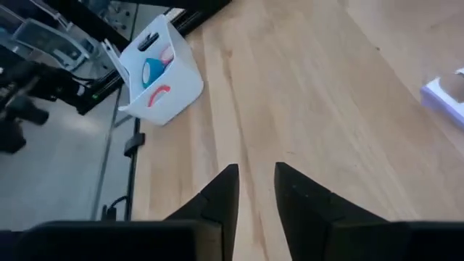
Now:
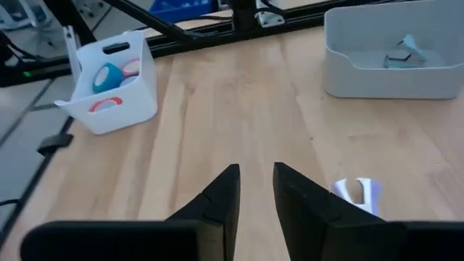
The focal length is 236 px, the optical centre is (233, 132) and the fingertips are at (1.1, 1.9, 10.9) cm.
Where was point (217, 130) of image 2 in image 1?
[266, 80]
